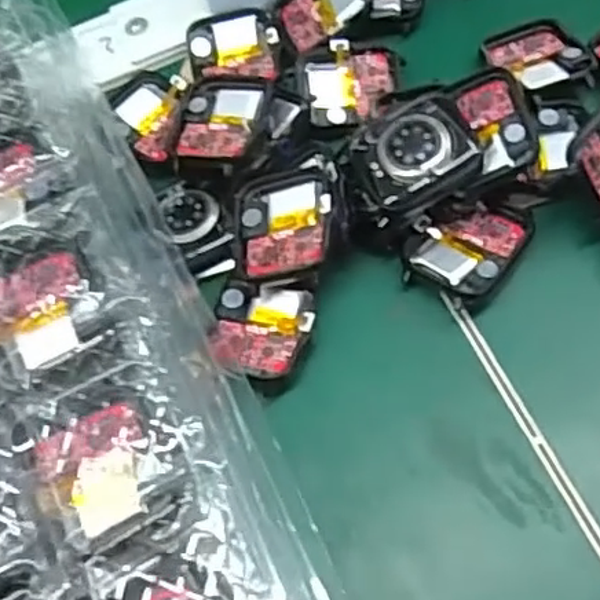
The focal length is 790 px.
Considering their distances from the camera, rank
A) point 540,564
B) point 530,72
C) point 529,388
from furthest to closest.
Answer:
1. point 530,72
2. point 529,388
3. point 540,564

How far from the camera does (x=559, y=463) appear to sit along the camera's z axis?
0.25 meters

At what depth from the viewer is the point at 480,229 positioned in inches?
11.32

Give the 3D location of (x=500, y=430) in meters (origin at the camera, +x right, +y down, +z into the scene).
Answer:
(0.067, 0.044, 0.262)

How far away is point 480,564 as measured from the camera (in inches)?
9.63

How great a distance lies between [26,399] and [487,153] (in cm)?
17.1

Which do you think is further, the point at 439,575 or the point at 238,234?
the point at 238,234

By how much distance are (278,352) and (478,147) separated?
10.0 cm

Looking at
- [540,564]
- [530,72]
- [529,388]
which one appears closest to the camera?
[540,564]

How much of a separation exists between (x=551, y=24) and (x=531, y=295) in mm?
122

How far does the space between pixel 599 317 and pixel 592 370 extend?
21 millimetres

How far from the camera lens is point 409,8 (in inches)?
13.29

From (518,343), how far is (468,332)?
18 millimetres

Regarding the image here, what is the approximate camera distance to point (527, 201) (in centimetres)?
29.6

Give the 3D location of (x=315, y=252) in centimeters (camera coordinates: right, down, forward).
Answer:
(0.6, -1.7, 27.6)

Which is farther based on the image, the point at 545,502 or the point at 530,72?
the point at 530,72

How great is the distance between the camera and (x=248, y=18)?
34.9 centimetres

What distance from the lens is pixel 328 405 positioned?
10.82 inches

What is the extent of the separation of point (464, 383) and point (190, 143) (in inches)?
5.55

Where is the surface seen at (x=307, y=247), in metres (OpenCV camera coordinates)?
(0.003, -0.019, 0.279)

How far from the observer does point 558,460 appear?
0.26m

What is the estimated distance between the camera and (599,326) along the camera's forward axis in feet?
0.89

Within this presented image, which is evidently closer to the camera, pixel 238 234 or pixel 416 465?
pixel 416 465
